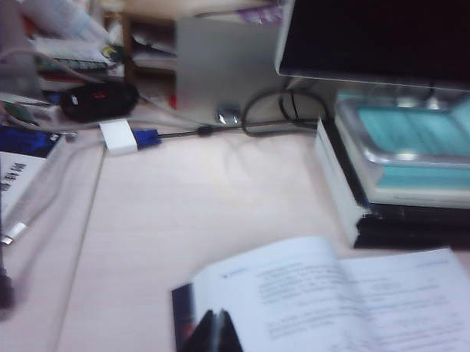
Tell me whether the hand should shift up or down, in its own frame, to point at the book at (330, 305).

down

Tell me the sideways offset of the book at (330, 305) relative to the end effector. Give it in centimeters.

right by 7.7

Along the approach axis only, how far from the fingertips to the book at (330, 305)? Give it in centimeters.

15.2

